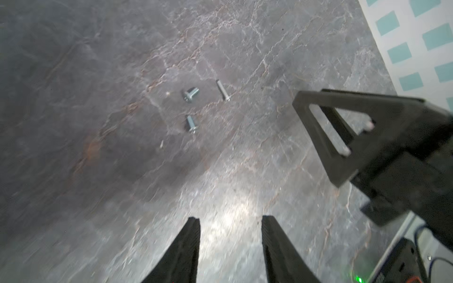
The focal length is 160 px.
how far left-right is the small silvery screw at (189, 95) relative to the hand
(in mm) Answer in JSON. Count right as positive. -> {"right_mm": -39}
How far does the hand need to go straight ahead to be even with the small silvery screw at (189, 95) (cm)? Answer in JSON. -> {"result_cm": 9.7}
